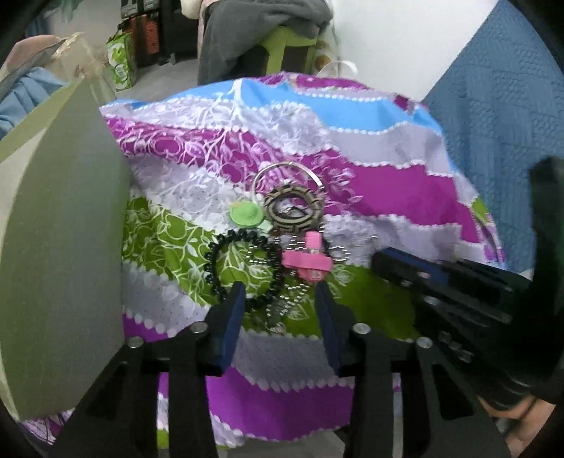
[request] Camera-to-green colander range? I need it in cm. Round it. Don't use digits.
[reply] no green colander visible
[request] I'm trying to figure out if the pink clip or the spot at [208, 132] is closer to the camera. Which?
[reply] the pink clip
